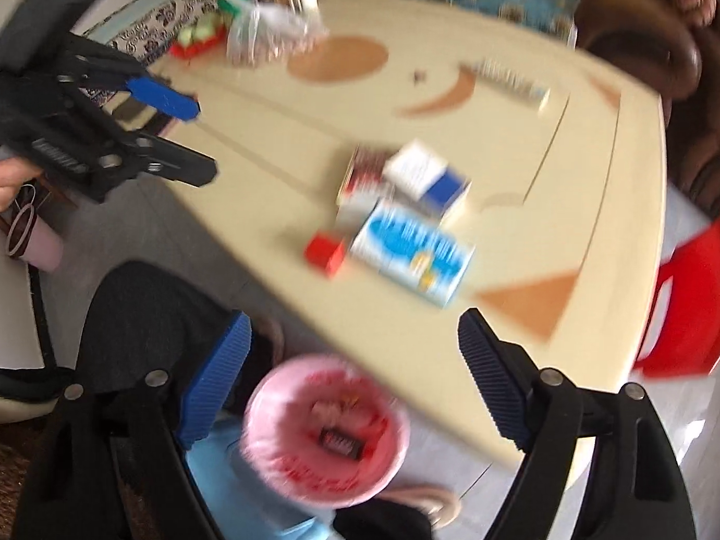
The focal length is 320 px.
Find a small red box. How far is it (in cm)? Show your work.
Location: (325, 251)
Opposite edges: (308, 241), (342, 263)
Span in pixels = √((342 − 308)² + (263 − 241)²) = 40 px
True span ≈ 4.1 cm
Distance = focal length × true span / span in pixels = 320 × 4.1 / 40 = 32.8 cm
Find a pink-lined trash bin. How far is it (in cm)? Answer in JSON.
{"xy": [326, 435], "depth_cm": 59.0}
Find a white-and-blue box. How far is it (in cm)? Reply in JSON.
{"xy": [428, 177], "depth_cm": 34.3}
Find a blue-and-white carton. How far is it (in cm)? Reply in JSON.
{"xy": [412, 255], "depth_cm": 30.6}
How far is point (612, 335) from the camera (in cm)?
24.7
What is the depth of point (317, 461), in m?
0.51
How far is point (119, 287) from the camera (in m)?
0.34
